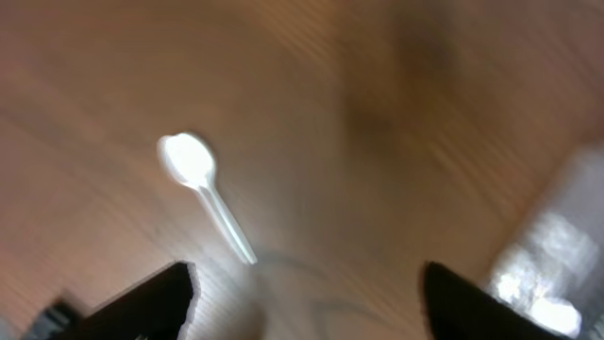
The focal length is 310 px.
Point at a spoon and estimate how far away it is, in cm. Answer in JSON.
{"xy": [185, 154], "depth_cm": 34.8}
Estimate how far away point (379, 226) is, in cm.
36.1
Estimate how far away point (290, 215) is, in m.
0.357
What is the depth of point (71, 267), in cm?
34.8
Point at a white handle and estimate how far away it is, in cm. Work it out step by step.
Position in the image: (227, 225)
Opposite edges: (202, 187), (252, 263)
Size in the image = sqrt((252 - 202)^2 + (263 - 187)^2) = 91 px
True size ≈ 10.6 cm
Distance = focal length * true size / size in the image = 310 * 10.6 / 91 = 36.1 cm
